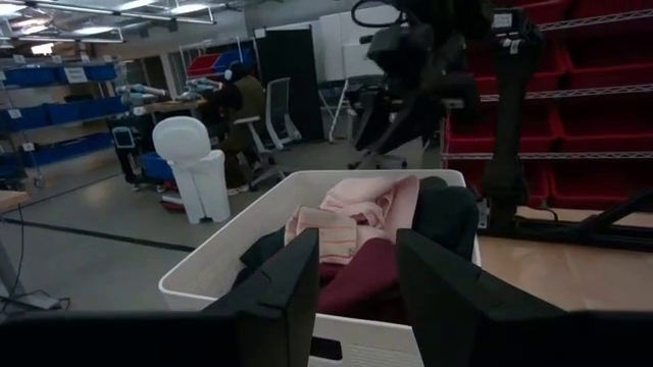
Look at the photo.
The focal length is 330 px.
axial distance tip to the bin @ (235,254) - 29 centimetres
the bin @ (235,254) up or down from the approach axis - down
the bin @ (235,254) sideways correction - left 14 centimetres
